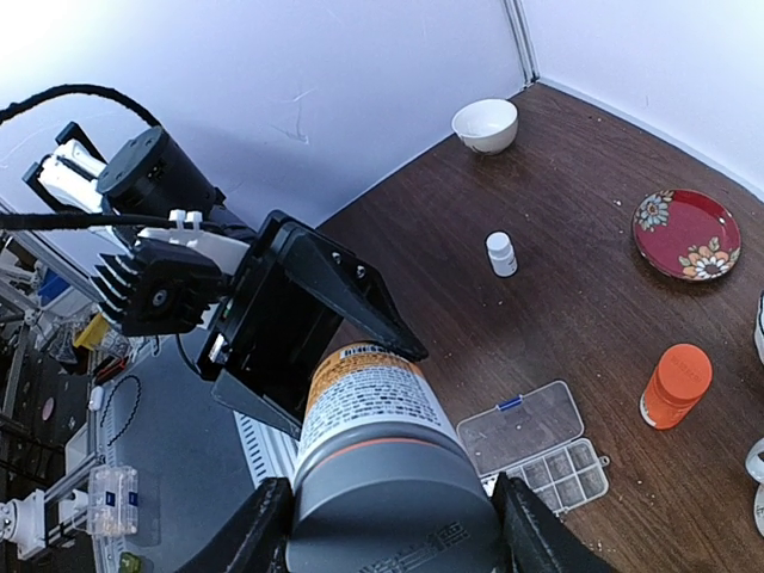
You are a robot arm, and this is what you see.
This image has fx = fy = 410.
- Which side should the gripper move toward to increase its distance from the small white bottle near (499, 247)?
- Left
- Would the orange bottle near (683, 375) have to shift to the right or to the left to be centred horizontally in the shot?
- Left
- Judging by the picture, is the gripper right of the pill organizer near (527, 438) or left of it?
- Left
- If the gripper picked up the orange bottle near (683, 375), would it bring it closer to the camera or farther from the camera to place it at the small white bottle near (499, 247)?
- Farther
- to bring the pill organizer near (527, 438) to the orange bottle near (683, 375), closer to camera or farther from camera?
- Closer
